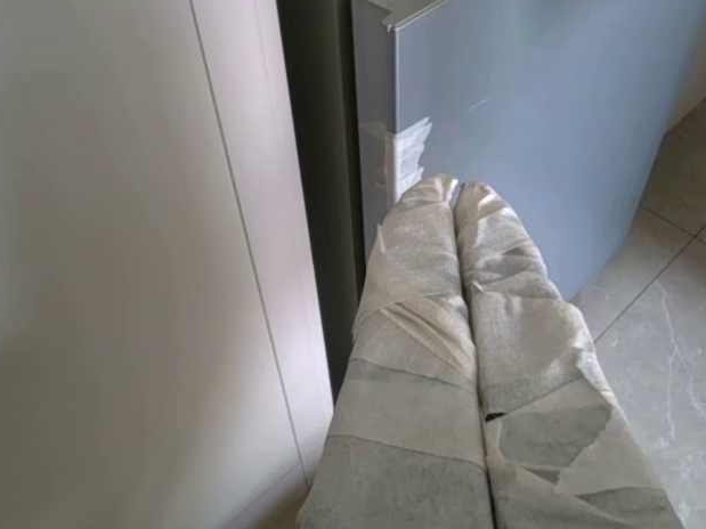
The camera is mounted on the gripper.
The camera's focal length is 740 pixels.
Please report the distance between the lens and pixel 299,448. Maybe 103.1 centimetres.
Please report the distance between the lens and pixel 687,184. Maybe 149.5 centimetres.
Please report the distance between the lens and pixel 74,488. Maybe 70.1 centimetres.
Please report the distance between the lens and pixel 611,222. Maybe 121.6 centimetres.
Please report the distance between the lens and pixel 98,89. Maybe 46.9 centimetres.
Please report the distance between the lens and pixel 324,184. Maybe 70.8 centimetres.
